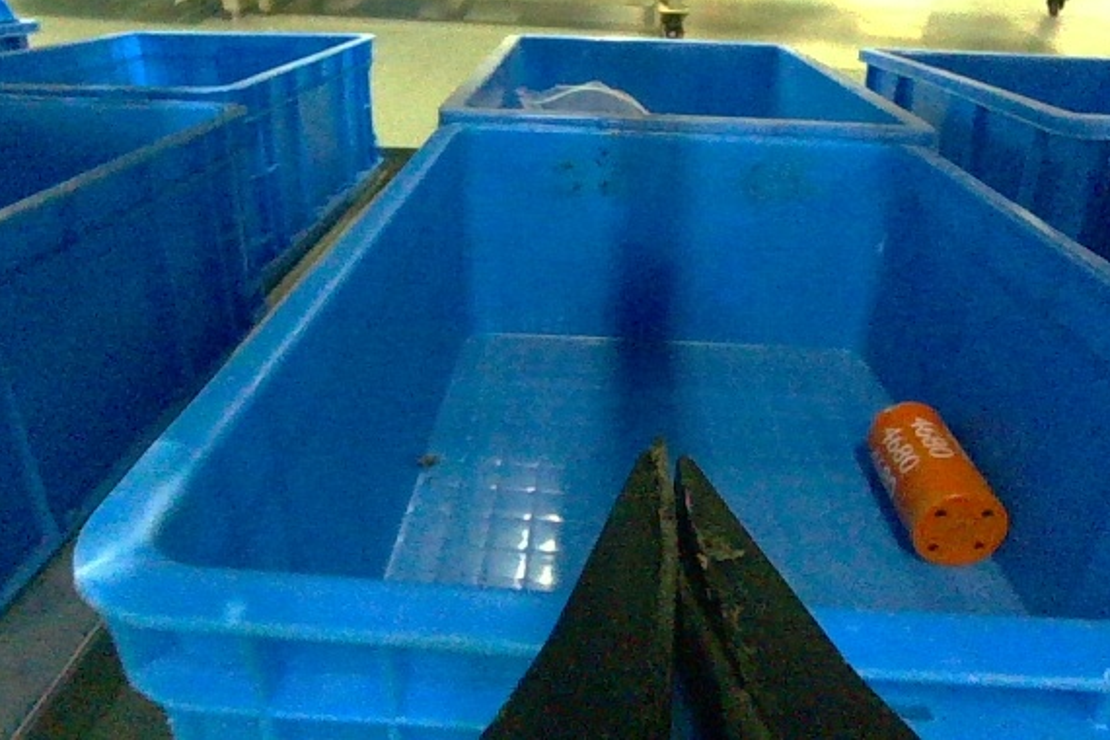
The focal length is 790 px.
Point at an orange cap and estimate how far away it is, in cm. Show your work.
Position in the image: (937, 480)
Edges: (896, 404), (976, 562)
Size in pixels = sqrt((976 - 896)^2 + (562 - 404)^2) = 177 px
Physical size ≈ 8.8 cm
Distance from the camera = focal length * physical size / size in pixels = 790 * 8.8 / 177 = 39.3 cm
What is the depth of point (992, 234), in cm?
41.1
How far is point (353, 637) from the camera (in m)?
0.141
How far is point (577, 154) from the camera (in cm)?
53.1
